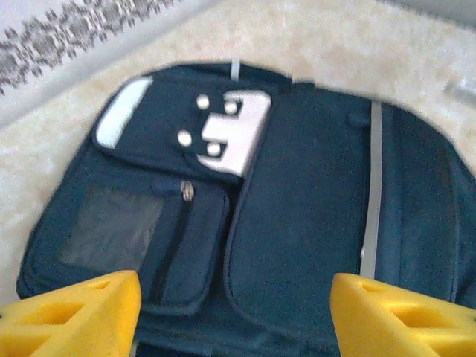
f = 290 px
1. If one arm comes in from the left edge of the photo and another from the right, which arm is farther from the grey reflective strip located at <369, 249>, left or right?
left
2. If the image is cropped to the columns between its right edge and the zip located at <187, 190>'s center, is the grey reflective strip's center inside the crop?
yes
